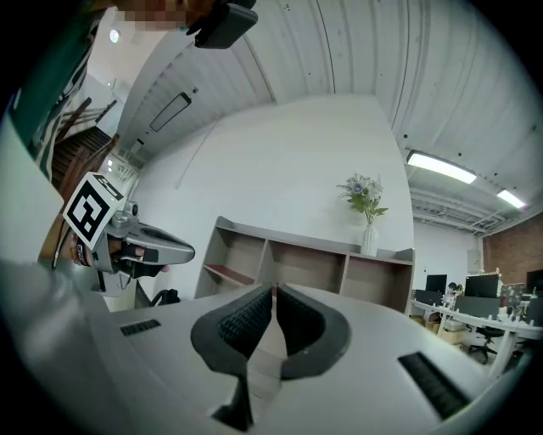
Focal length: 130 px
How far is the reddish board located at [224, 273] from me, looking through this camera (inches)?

22.9in

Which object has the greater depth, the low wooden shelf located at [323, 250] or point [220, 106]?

point [220, 106]

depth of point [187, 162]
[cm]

136.4cm

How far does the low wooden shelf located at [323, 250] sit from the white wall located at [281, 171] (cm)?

55.5cm

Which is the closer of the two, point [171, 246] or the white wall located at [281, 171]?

point [171, 246]

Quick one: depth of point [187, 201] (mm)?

1056mm

